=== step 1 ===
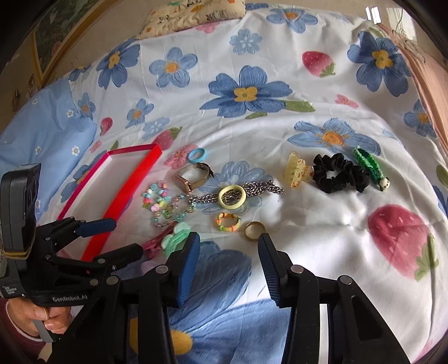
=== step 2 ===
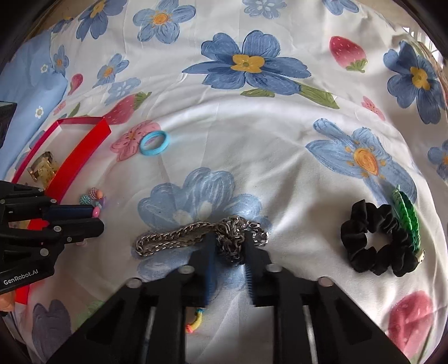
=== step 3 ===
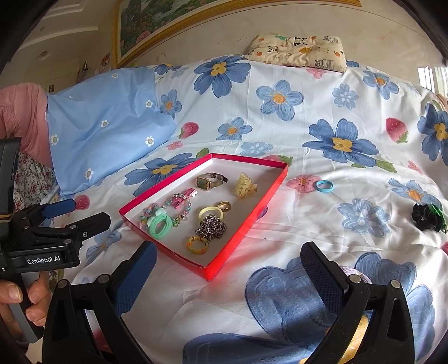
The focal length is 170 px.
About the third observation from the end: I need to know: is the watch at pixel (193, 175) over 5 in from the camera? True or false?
true
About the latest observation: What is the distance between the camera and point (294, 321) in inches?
4.2 in
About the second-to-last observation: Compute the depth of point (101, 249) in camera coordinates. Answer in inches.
4.4 in
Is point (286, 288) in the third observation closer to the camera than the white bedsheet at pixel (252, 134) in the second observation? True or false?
true
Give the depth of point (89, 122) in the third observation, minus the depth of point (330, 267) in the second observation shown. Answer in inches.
18.7 in
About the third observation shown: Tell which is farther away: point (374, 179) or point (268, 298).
point (374, 179)
